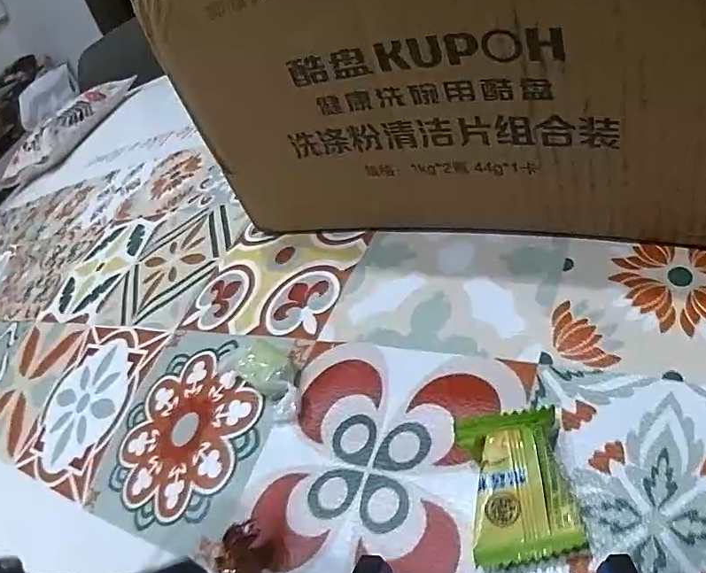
Tell me the distance from the viewpoint to the spot at 123,545. Answer in millimetres. A rough figure will do. Digits only.
192

Tell me the distance from the viewpoint to the spot at 560,398. Answer in millimetres. A rough figure will do. Digits only.
162

Tell me the distance from the viewpoint to the spot at 264,115. Answer in millimetres. A rough figure will do. Digits only.
227

Tell me the distance from the viewpoint to the spot at 314,384. Answer in millimetres. A rough figure will do. Digits only.
207

Tell me the distance from the viewpoint to the spot at 393,50. Answer in millimetres. A rough figure will do. Digits only.
179

